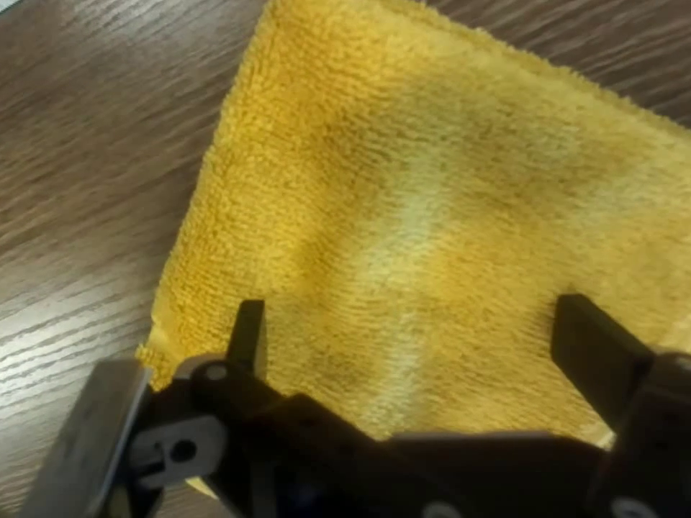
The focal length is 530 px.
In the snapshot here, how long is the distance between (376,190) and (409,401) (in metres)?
0.071

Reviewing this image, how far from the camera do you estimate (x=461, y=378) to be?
17.2 centimetres

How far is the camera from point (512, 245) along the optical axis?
16.0cm

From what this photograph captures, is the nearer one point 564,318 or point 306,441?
point 306,441

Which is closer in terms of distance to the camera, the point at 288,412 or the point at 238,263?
the point at 288,412

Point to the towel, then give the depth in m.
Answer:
(437, 216), 0.158 m

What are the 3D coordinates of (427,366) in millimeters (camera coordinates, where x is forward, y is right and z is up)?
(172, 26, -35)

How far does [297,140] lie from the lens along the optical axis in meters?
0.156

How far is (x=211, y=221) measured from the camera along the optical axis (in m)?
0.164

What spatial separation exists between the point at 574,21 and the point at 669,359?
0.312 ft

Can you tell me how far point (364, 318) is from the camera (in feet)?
0.550

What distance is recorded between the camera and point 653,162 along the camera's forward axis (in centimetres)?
15.0

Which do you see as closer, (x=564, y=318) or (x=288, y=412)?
(x=288, y=412)

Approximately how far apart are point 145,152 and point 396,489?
13.9 centimetres

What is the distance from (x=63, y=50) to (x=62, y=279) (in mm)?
80

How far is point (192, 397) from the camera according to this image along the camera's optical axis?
0.356ft

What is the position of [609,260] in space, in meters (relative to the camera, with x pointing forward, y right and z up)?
(0.160, 0.078, 0.000)

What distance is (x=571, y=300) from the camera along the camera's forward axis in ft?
0.514
